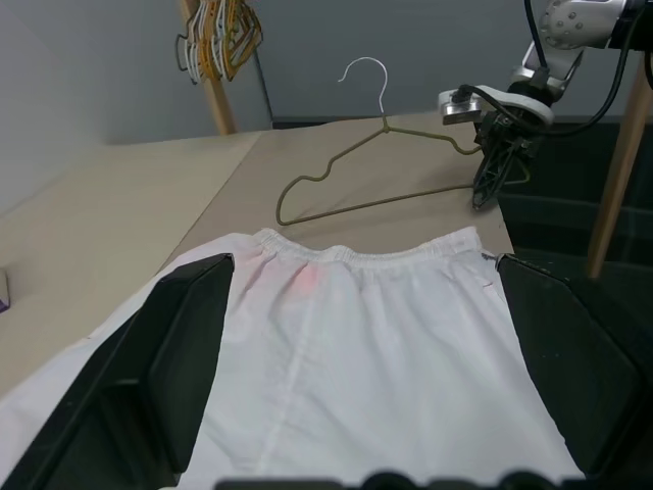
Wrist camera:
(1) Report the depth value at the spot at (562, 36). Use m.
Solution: 0.389
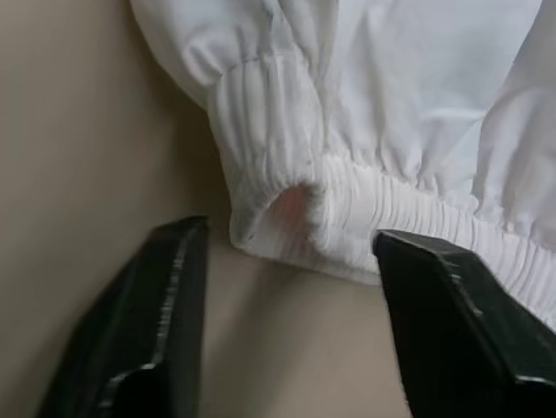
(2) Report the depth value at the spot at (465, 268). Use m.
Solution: 0.077
